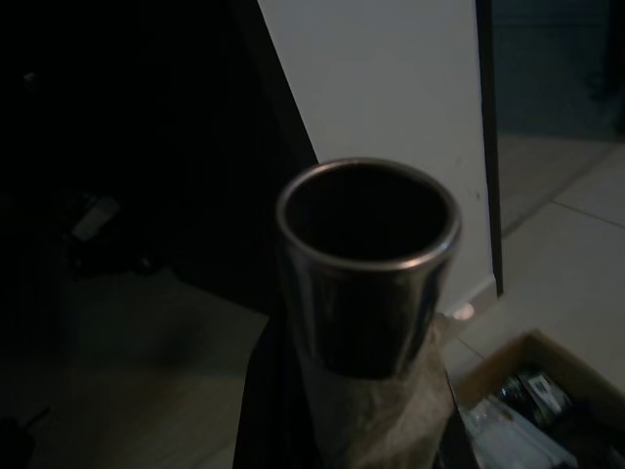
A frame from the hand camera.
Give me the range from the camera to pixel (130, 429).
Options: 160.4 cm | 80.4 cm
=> 80.4 cm
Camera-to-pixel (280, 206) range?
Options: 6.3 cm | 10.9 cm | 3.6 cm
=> 6.3 cm
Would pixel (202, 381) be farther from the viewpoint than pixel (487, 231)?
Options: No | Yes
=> Yes
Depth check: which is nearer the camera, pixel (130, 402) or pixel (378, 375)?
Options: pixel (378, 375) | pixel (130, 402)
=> pixel (378, 375)
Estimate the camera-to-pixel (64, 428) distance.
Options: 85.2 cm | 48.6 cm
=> 85.2 cm
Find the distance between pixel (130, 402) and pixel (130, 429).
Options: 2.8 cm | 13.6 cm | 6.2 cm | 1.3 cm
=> 6.2 cm
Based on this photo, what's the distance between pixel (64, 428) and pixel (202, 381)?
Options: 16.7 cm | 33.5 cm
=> 33.5 cm
